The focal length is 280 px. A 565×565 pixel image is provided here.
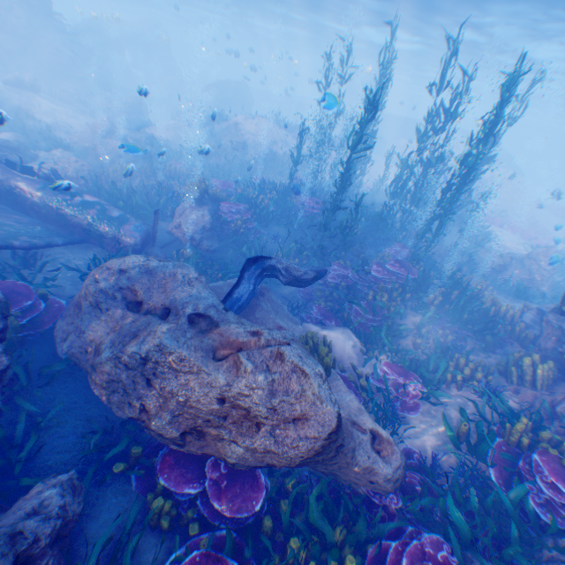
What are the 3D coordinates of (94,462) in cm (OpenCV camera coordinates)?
(-315, 302, 474)

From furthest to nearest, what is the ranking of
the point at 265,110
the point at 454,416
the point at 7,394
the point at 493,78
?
the point at 265,110 → the point at 493,78 → the point at 454,416 → the point at 7,394

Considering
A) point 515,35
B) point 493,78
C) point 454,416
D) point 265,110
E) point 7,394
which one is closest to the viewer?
point 7,394

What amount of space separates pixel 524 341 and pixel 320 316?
19.1ft

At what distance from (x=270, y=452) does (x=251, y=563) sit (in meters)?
1.51

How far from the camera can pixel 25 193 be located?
8898 millimetres

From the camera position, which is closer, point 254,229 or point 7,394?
point 7,394

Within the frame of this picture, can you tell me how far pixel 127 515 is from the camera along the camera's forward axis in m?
4.28

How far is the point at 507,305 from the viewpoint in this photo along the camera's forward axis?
931cm

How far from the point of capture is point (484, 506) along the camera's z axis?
462 centimetres

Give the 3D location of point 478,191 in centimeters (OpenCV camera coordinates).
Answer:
(1719, -803, 2483)

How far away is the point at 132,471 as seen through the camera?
457 cm

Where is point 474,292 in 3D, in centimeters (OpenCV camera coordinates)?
(720, 38, 1059)

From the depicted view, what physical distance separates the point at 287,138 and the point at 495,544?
26.3 m

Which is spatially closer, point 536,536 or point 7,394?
point 536,536

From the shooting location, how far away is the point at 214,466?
4.53 meters

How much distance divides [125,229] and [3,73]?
2624 cm

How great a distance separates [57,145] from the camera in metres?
15.6

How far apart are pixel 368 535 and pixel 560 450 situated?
3758 millimetres

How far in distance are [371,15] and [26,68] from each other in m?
28.9

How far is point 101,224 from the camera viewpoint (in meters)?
8.98

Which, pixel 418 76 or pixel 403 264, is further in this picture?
pixel 418 76

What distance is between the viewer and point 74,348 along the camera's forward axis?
17.2 feet
